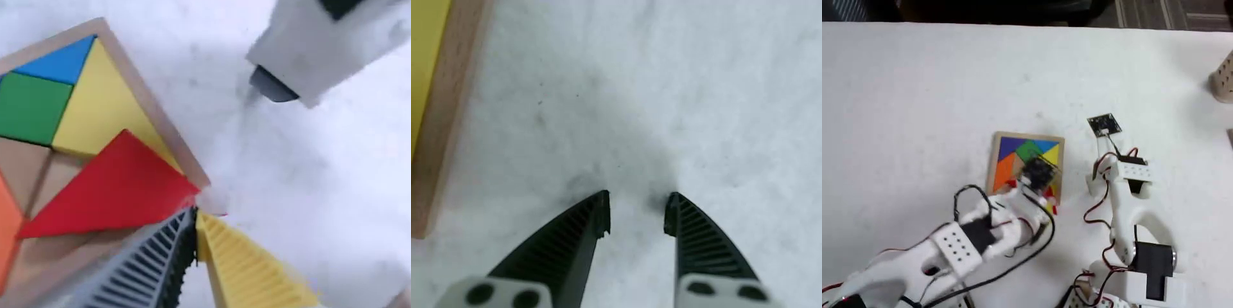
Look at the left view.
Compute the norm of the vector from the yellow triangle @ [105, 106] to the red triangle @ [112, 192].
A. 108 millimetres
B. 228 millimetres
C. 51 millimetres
C. 51 millimetres

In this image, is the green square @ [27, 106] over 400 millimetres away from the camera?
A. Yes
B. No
B. No

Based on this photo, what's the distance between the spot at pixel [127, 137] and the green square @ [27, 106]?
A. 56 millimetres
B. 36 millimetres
A. 56 millimetres

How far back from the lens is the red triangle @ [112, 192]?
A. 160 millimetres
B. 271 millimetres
A. 160 millimetres

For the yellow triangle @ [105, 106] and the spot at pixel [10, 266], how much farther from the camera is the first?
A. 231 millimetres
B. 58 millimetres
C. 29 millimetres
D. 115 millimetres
C. 29 millimetres

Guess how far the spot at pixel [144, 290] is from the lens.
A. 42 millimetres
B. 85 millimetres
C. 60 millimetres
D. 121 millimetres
B. 85 millimetres

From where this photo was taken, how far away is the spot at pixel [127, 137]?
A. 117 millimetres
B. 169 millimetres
B. 169 millimetres

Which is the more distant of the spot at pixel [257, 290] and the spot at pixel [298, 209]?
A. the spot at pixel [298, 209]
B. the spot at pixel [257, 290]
A. the spot at pixel [298, 209]

